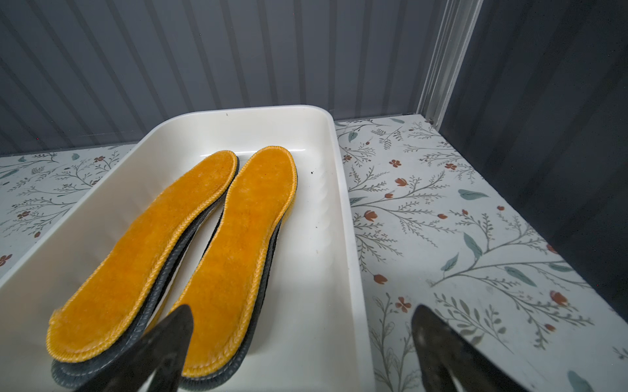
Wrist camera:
Input: Is the orange insole located at (88, 324) left or right of the gripper, and by how much?
Output: Left: 158 mm.
Input: I'd like the distance from the camera to the orange insole located at (88, 324).
Output: 160 mm.
